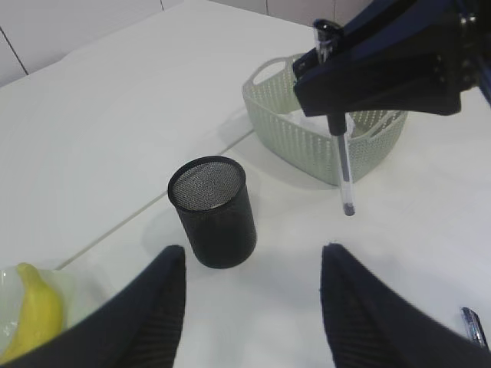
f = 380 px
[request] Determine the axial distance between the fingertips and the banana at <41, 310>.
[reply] Approximately 0.19 meters.
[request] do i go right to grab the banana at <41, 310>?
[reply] No.
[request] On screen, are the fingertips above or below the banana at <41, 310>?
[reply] Above.
